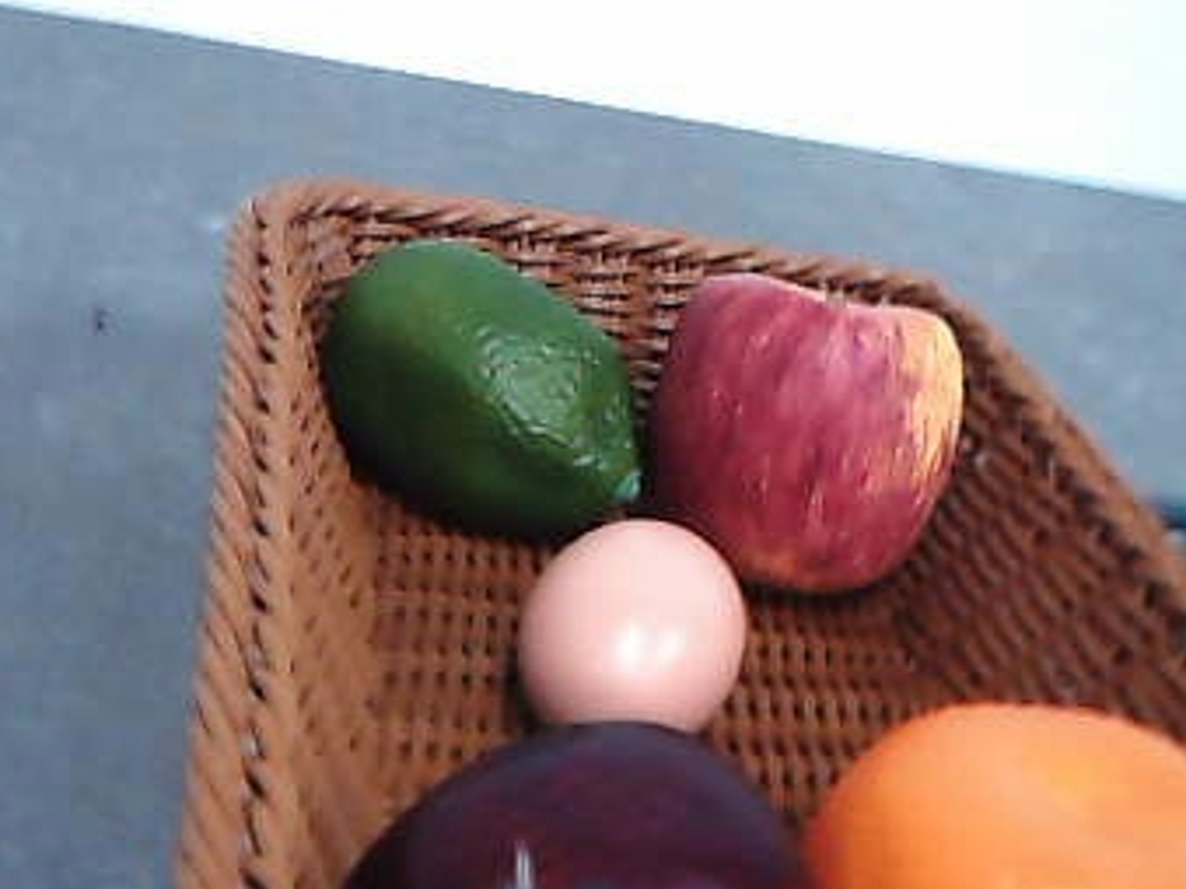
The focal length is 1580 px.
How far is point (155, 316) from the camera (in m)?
0.458
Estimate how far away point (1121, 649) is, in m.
0.324
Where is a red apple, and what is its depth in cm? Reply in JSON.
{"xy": [802, 432], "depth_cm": 34.2}
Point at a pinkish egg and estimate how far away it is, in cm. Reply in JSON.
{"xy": [631, 624], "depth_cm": 29.2}
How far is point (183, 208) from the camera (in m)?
0.527
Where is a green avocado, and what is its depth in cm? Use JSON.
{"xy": [481, 386], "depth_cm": 34.9}
